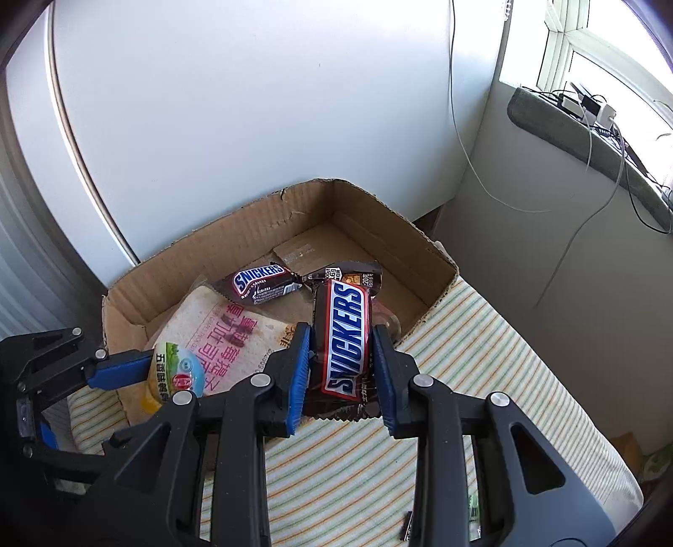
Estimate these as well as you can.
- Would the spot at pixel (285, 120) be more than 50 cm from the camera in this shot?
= no
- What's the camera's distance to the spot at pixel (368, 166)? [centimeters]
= 31.6
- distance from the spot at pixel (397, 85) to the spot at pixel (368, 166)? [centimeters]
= 11.5
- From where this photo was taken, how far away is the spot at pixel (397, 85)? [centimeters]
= 24.5
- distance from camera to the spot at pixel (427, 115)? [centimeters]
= 31.4
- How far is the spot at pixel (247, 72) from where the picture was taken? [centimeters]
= 14.9
